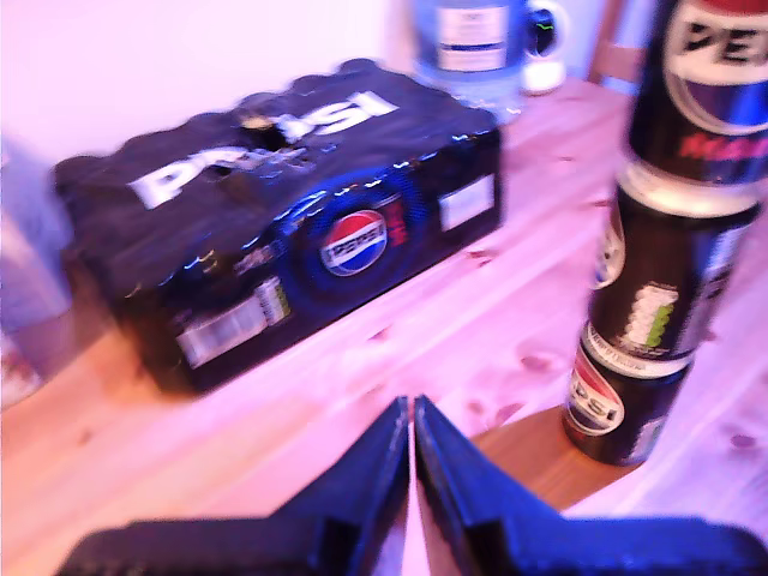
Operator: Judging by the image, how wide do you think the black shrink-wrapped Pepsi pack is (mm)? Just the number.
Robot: 371
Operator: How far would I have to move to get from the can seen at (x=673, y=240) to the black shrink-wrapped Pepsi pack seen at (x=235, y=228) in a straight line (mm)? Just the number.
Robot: 309
